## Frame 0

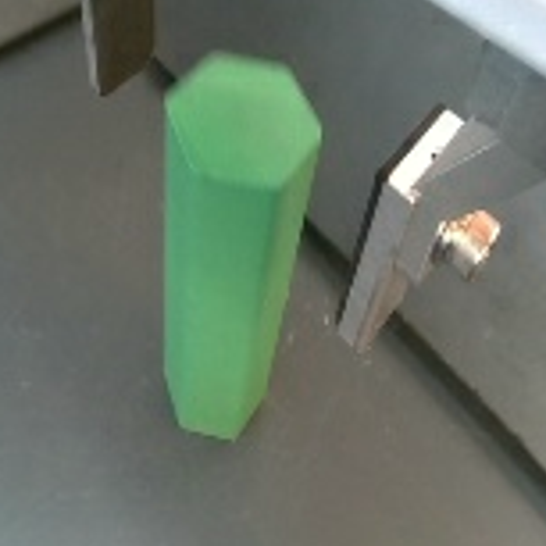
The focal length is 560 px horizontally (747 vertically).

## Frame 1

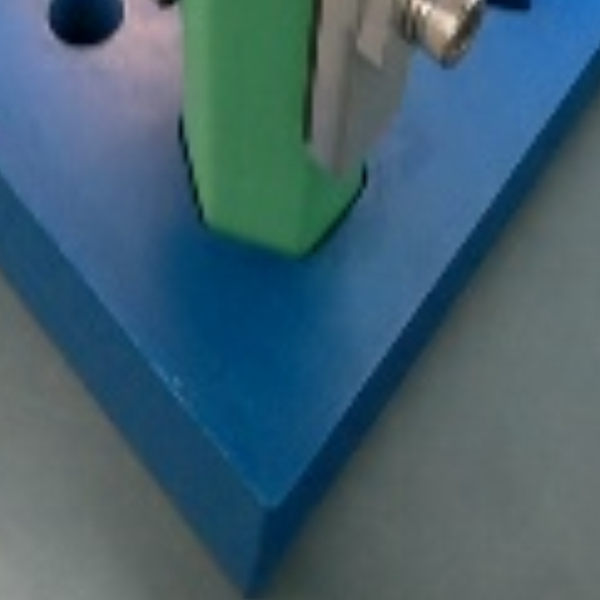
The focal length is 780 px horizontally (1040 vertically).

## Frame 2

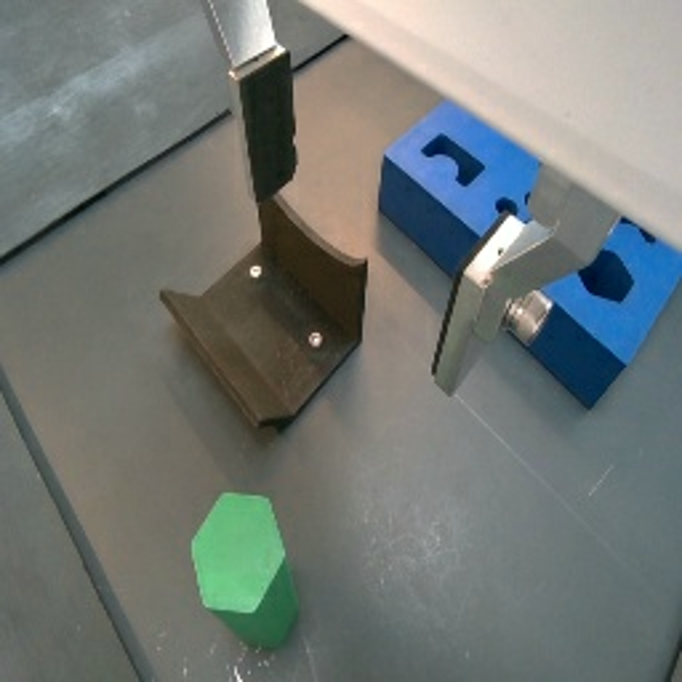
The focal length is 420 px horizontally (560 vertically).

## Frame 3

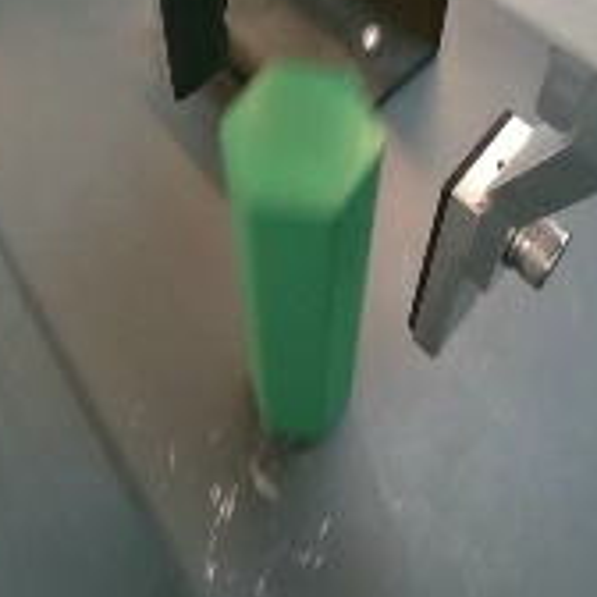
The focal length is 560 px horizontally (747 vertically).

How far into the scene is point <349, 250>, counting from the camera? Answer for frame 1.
~17.3 cm

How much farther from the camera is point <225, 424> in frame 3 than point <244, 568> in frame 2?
3.7 cm

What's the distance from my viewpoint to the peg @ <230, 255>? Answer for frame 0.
~14.6 cm

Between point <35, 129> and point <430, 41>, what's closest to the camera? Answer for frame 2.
point <430, 41>

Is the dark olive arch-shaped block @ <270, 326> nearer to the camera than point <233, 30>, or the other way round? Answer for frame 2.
point <233, 30>

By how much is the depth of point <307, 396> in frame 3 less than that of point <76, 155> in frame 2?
21.4 cm

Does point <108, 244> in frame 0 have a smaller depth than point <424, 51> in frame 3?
yep

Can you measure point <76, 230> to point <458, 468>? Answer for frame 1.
~10.8 cm

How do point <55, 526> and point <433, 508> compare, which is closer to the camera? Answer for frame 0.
point <55, 526>

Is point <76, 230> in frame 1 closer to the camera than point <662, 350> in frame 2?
yep

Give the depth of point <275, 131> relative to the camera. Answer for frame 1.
~14.9 cm

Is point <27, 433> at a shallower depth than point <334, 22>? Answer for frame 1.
nope

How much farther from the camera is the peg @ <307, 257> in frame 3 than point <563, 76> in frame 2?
7.5 cm

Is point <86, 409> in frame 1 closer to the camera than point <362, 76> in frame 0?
yep

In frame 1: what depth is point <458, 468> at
~20.7 cm

